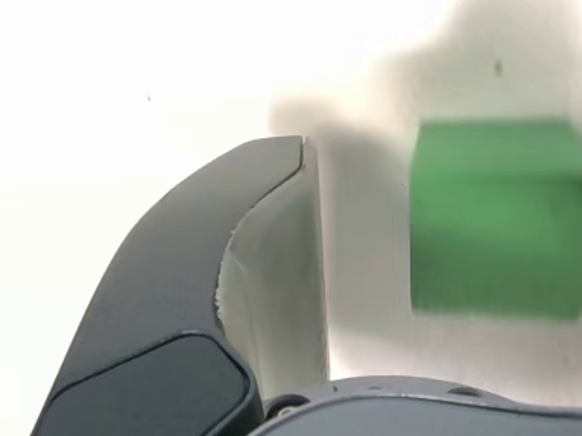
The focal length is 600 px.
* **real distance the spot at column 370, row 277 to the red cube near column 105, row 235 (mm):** No red cube in view.
* **closest to lens, the green cube near column 500, row 234 or the spot at column 224, row 2:** green cube near column 500, row 234
